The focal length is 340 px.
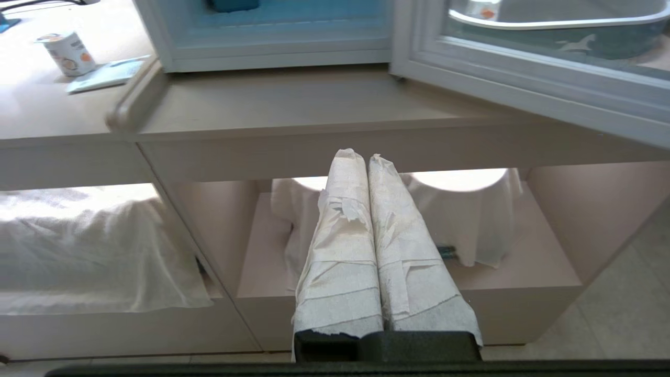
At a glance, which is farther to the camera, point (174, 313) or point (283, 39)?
point (174, 313)

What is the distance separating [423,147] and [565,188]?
0.57 m

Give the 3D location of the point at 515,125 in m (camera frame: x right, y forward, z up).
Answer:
(0.234, 0.445, 0.083)

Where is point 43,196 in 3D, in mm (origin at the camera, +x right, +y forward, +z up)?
(-688, 803, -17)

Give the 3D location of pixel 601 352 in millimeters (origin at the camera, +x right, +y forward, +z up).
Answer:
(807, 1036, -498)

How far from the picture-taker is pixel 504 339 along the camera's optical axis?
1.01 m

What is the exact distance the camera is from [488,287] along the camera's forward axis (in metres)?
0.80

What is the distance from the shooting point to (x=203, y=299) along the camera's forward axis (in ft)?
2.66

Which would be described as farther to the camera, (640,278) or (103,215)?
(640,278)

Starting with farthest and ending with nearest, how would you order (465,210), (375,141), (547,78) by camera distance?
(465,210) > (375,141) > (547,78)

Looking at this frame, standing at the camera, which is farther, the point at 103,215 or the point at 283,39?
the point at 103,215

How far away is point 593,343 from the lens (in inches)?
41.73

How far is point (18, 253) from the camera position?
813mm

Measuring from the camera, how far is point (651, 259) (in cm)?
122.7

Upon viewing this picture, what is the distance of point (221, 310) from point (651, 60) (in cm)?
96.1

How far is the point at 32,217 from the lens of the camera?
79.1 centimetres

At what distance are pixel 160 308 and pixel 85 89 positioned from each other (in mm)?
527

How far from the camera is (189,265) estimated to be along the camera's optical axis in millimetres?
809

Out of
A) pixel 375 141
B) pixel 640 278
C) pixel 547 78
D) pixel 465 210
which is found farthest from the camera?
pixel 640 278

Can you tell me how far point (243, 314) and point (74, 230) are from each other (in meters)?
0.44

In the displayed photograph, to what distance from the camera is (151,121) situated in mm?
468

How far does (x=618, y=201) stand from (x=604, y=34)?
348 millimetres

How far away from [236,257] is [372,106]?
534mm
